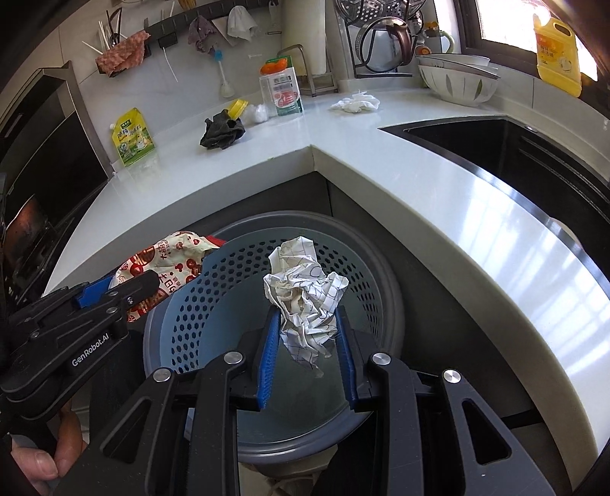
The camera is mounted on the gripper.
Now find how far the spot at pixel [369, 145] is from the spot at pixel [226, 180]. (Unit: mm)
I'd say 164 mm.

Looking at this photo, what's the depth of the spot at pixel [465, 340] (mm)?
Somewhere near 146 mm.

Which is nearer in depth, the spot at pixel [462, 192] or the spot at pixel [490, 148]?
It's the spot at pixel [462, 192].

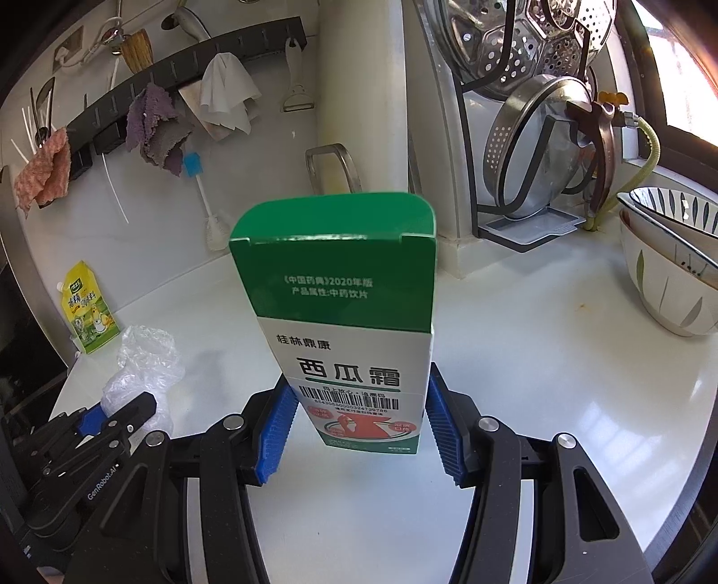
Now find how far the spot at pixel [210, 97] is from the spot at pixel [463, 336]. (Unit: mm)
I'd say 434 mm.

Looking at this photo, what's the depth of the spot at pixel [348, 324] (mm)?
Somewhere near 72 mm.

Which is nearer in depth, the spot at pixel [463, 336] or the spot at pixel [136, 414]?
It's the spot at pixel [136, 414].

